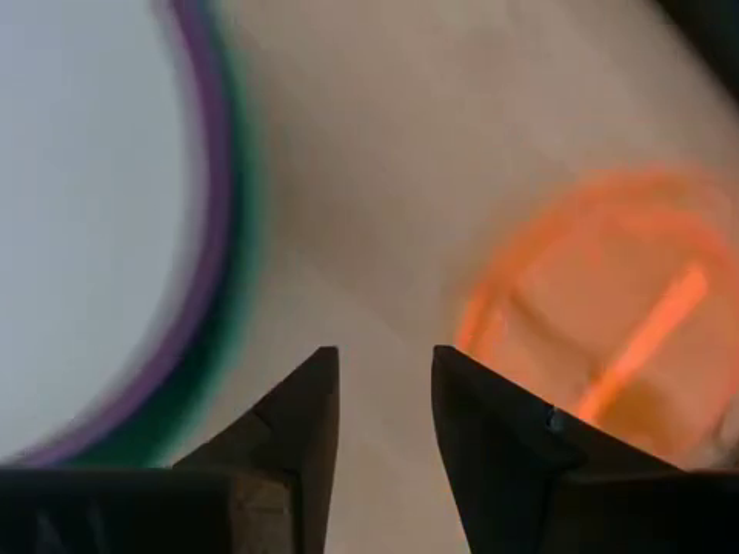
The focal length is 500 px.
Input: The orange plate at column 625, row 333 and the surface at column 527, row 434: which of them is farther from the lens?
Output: orange plate at column 625, row 333
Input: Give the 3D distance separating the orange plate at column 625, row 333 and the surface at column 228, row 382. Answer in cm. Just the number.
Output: 17.2
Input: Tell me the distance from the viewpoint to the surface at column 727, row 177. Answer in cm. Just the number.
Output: 21.7
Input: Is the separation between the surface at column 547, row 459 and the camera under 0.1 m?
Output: Yes
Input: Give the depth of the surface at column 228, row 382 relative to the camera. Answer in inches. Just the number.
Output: 7.9
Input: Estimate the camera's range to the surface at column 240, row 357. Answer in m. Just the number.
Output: 0.199
